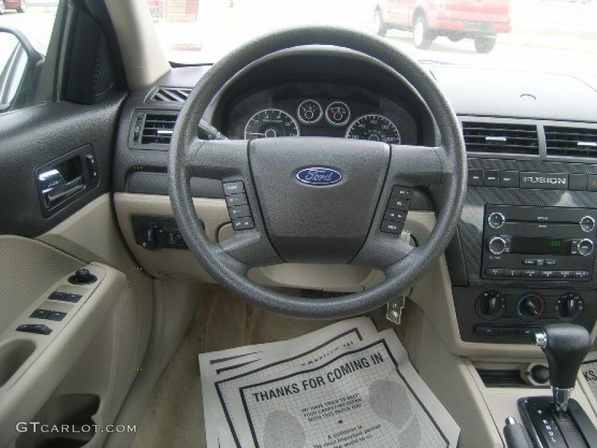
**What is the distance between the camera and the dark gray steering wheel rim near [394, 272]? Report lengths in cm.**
111.4 centimeters.

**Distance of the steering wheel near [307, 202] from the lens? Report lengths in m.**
1.109 meters.

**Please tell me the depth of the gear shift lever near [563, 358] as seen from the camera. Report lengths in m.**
1.230 meters.

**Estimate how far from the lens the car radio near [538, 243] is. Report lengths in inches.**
52.3 inches.

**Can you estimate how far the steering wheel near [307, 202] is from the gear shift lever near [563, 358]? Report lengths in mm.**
460 millimeters.

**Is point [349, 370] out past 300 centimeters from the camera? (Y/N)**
N.

